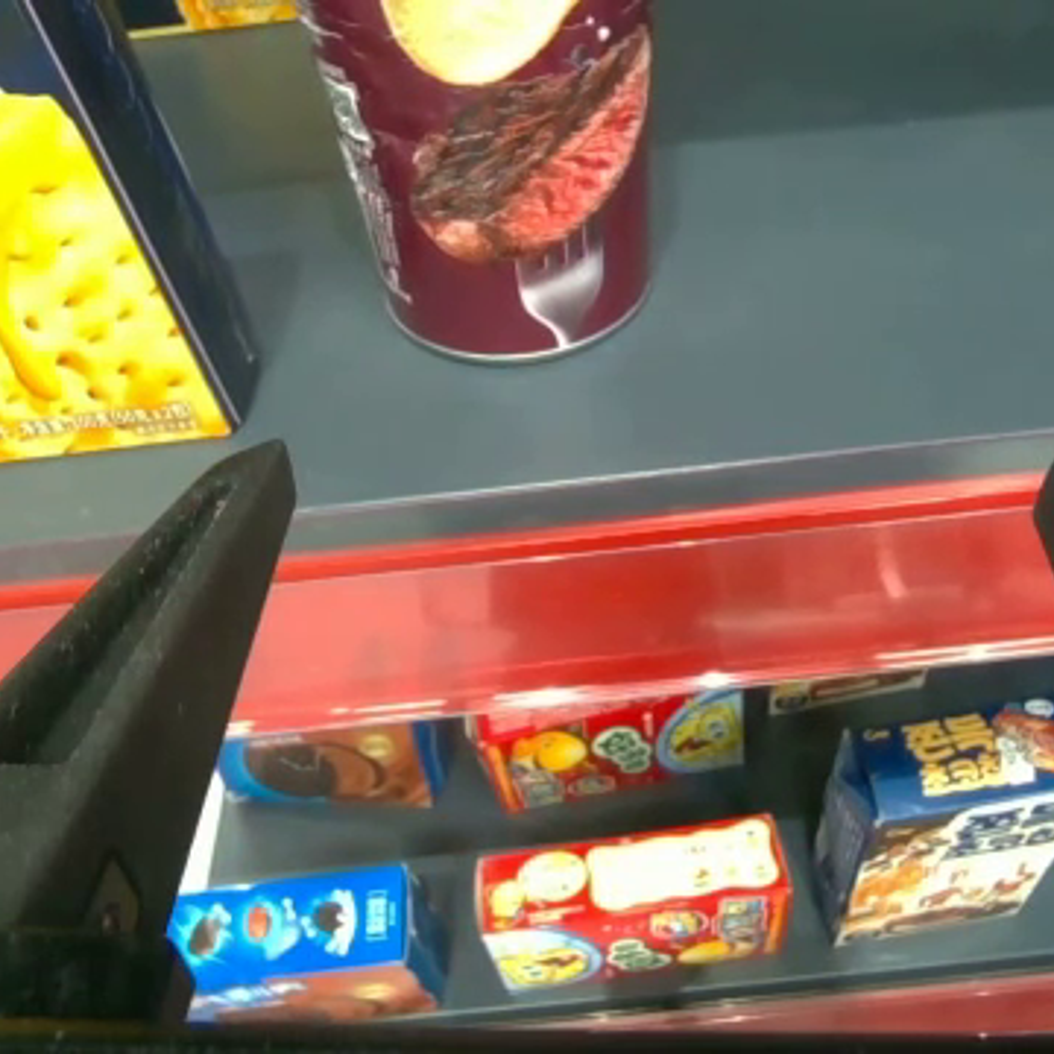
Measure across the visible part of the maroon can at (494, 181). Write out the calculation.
True size ≈ 6.0 cm
Edge pixels: (352, 181), (645, 181)
Apparent size = 645 - 352 = 293 px
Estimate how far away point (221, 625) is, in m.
0.102
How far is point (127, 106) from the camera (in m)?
0.167
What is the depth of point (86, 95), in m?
0.156
